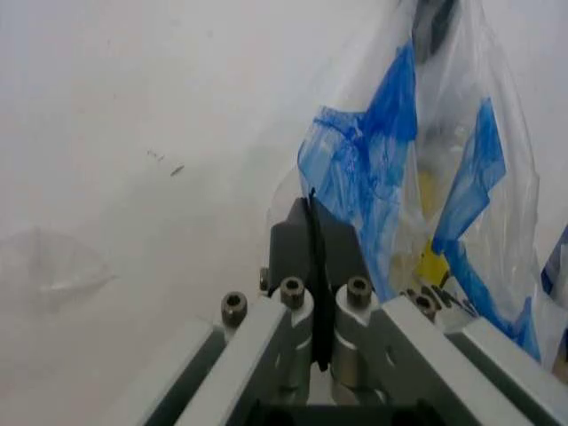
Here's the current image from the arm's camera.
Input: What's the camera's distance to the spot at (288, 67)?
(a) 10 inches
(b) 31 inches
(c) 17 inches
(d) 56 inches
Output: a
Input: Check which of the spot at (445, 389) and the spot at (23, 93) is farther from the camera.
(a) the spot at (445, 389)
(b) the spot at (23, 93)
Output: b
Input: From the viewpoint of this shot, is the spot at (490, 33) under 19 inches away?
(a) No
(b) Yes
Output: b
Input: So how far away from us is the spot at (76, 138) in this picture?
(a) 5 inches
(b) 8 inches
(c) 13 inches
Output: b
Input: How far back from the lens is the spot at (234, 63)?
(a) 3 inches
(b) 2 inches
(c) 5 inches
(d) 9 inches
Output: d
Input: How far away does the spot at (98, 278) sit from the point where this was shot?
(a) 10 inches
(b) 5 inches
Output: a
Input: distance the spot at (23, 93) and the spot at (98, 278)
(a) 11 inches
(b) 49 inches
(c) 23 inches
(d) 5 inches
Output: d
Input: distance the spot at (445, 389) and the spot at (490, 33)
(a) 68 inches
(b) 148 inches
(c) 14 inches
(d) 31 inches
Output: c
